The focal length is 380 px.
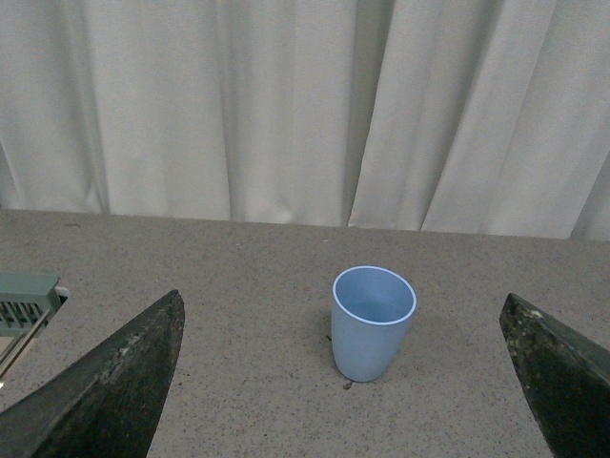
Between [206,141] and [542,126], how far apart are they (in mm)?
494

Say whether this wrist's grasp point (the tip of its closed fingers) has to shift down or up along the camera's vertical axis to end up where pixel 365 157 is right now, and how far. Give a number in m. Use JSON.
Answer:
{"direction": "up", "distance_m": 0.131}

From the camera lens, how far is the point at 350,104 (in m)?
0.530

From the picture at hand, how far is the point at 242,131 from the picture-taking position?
56.2cm

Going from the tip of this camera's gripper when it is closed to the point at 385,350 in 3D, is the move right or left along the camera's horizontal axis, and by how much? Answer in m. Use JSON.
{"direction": "right", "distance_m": 0.064}

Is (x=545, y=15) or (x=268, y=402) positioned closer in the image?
(x=268, y=402)

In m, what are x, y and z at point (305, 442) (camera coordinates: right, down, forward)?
(0.001, 0.187, 0.340)

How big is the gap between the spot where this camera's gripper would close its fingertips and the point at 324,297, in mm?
402

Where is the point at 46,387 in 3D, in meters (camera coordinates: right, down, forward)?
(-0.044, 0.026, 0.065)

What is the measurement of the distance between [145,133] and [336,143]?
281mm

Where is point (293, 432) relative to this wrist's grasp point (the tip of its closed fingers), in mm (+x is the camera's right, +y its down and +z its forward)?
(-21, 163, 245)

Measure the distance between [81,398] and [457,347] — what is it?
1.478 feet

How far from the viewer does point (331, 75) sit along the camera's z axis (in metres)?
0.502

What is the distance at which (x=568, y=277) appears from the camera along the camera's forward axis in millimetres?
572

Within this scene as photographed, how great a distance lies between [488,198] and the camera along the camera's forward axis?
0.600 meters

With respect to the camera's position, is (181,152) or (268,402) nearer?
(268,402)

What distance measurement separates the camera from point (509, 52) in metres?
0.482

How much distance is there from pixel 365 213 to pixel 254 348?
30.1 cm

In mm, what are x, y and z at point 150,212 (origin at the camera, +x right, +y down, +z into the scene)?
(-257, -37, 631)

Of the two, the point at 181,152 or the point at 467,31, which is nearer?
the point at 467,31

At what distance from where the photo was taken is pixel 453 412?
37.4 cm

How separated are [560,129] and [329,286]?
16.15 inches

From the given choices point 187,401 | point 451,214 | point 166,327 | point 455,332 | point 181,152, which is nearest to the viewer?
point 166,327

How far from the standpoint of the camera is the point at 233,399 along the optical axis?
368 millimetres

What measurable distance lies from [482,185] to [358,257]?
0.223 m

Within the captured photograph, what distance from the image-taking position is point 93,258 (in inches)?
21.06

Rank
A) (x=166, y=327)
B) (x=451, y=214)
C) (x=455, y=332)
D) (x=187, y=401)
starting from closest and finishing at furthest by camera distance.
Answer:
(x=166, y=327) < (x=187, y=401) < (x=455, y=332) < (x=451, y=214)
